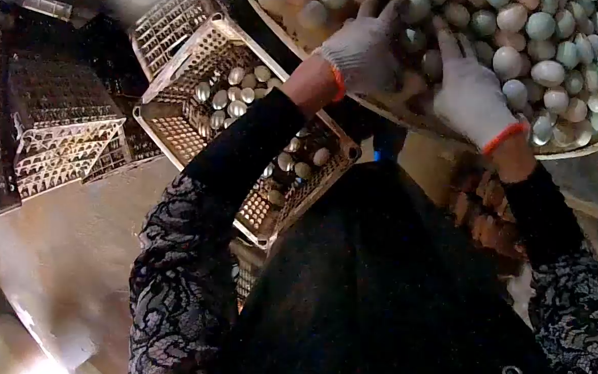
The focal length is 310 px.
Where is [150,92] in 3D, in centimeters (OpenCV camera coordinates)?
(-34.3, -20.1, 62.7)

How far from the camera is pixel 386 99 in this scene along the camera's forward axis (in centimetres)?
36.7

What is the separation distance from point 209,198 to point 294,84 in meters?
0.139

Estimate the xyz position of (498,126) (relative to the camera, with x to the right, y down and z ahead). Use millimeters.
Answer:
(225, -66, 296)

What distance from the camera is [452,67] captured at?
31.8 cm

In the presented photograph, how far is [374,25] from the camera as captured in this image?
0.317 meters

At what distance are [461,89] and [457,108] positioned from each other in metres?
0.025

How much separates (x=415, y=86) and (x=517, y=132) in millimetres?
143

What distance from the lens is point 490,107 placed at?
0.300 meters

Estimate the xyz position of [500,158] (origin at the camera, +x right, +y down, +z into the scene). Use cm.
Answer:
(23.0, -2.9, 30.3)

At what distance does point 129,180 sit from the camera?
1442 mm

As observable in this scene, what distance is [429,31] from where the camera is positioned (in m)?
0.355

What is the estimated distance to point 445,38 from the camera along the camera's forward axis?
321 millimetres

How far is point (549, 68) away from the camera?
0.313m

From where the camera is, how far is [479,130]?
305 mm
